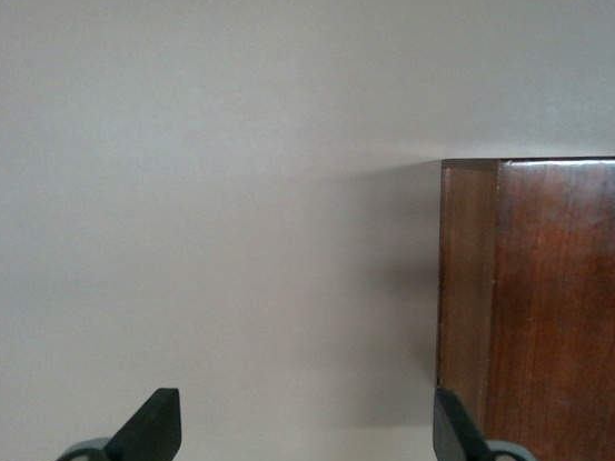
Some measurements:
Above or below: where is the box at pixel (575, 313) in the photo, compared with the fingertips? Above
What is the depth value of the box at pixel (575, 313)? About 41.0 centimetres
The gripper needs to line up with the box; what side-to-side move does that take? 24.1 centimetres right
